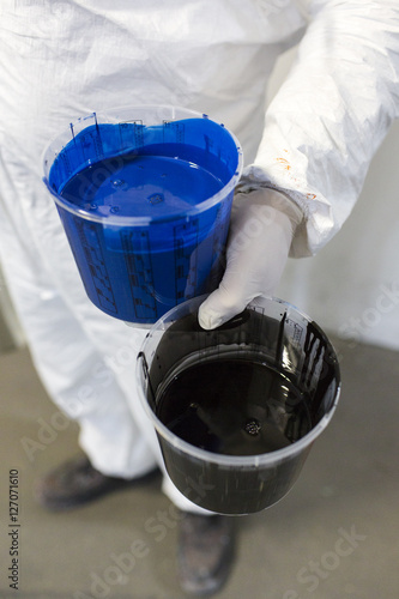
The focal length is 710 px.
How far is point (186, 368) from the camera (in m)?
0.700
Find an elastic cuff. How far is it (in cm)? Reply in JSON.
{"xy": [276, 200], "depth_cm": 68.9}
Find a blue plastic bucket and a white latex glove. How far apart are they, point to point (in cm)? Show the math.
Blue plastic bucket: at (144, 205), depth ~ 61.4 cm
White latex glove: at (252, 253), depth ~ 66.8 cm
Gap in the image plane ~ 10.5 cm
Depth gap = 66.8 - 61.4 = 5.4 cm
Distance = sqrt(gap in the image plane**2 + depth gap**2) = sqrt(10.5**2 + 5.4**2) = 11.8 cm
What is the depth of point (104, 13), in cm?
67.9
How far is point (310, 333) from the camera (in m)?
0.663
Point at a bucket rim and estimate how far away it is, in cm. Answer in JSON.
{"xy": [239, 458], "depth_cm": 57.1}
